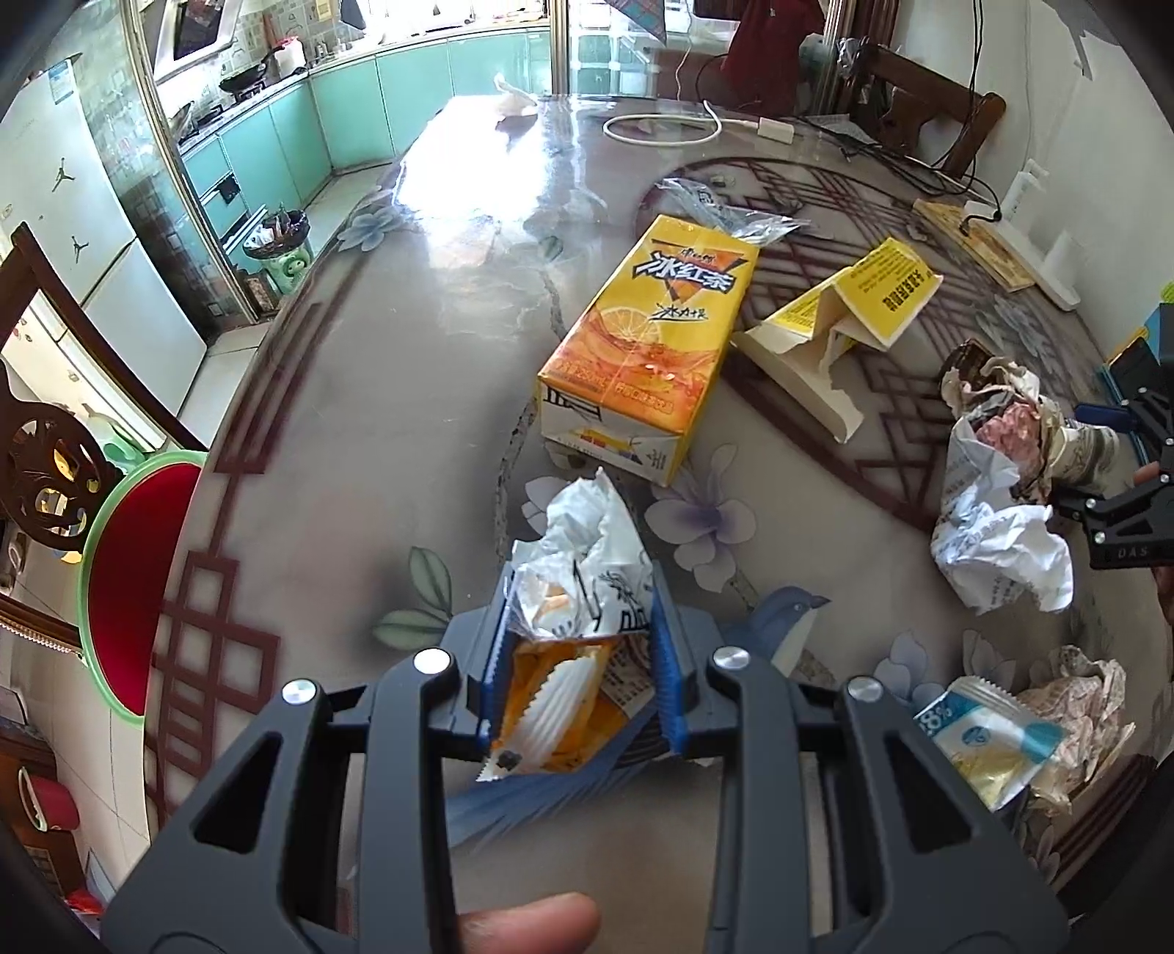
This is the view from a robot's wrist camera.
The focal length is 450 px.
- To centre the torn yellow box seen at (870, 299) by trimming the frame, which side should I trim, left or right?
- left
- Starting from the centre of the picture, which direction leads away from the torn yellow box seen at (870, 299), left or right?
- left
